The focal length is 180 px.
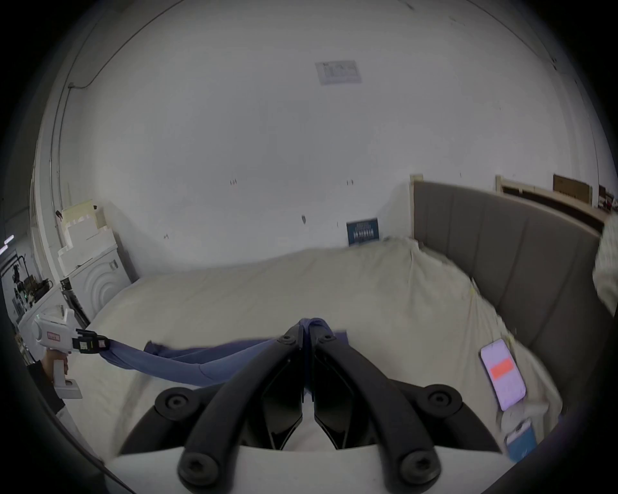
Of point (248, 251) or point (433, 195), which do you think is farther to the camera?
point (248, 251)

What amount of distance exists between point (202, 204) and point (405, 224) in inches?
47.10

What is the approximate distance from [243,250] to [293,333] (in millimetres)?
1028

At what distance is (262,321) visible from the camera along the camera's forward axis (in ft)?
1.72

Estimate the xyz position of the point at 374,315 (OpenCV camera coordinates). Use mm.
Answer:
(177, 186, 457)

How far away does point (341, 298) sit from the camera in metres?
0.56

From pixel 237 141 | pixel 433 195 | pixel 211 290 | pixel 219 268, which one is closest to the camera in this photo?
pixel 433 195

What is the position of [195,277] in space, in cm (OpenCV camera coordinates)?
(-66.1, 17.6, 92.5)

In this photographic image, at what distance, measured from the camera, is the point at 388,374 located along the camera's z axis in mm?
291

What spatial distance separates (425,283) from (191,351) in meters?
0.76

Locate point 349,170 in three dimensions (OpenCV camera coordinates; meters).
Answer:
(0.206, -0.394, 0.872)

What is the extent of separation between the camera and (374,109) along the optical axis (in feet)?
2.42

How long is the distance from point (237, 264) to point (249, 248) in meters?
0.15

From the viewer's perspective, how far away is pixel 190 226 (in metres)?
1.00

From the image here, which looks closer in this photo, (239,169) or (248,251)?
(239,169)

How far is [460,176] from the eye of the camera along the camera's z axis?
82.3 cm

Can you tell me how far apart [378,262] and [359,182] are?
44.0cm

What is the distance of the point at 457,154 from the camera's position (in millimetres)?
773

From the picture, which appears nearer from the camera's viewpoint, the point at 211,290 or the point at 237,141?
the point at 211,290

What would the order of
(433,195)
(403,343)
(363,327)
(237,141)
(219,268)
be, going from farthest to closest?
(219,268) > (237,141) > (433,195) > (363,327) > (403,343)

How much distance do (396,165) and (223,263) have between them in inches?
46.18

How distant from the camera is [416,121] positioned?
2.417 feet

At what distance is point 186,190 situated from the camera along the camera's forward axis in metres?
0.92
